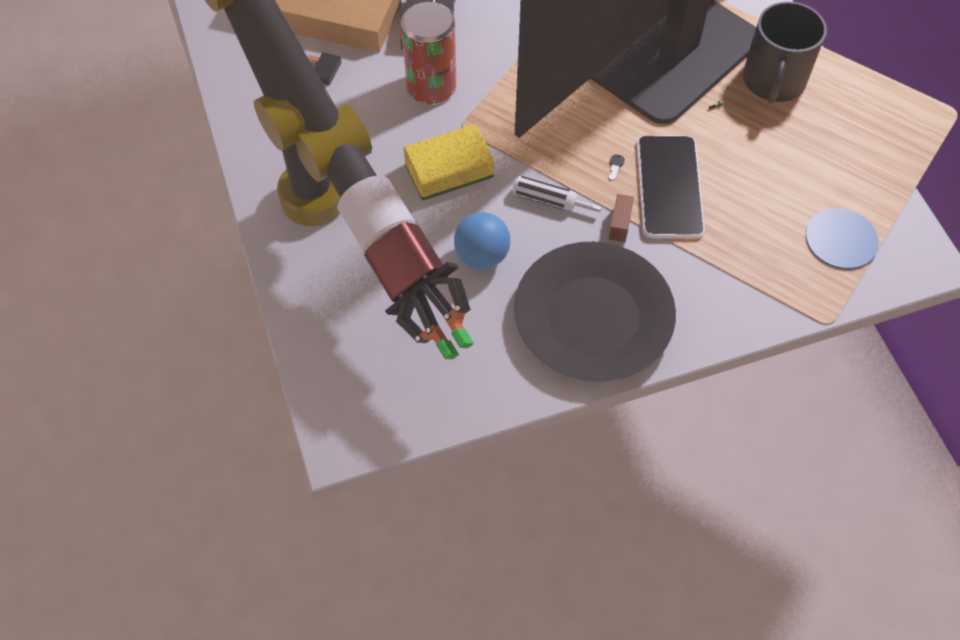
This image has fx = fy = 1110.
**what depth is the can seen at column 429, row 52 at
A) 135 cm
B) 63 cm
C) 628 cm
D) 291 cm**
A

**How far does the camera sit from the plate seen at column 595, row 311?
A) 74 cm
B) 128 cm**
B

**Could you work out the distance between the coaster seen at column 842, row 238 and the can seen at column 429, row 52?
A) 120 cm
B) 55 cm**
B

**Looking at this photo, what's the depth of pixel column 564, row 266?
A) 80 cm
B) 50 cm
C) 130 cm**
C

**Work out how far the screwdriver seen at column 549, row 194 is from the camera's viewpoint.
A) 134 cm
B) 86 cm
C) 324 cm
D) 208 cm**
A

**Please give distance of pixel column 275, row 369 from the plate seen at column 595, row 311.
A) 200 cm
B) 101 cm**
B

**Is the coaster seen at column 842, row 238 out past 300 cm from the camera?
A) Yes
B) No**
B

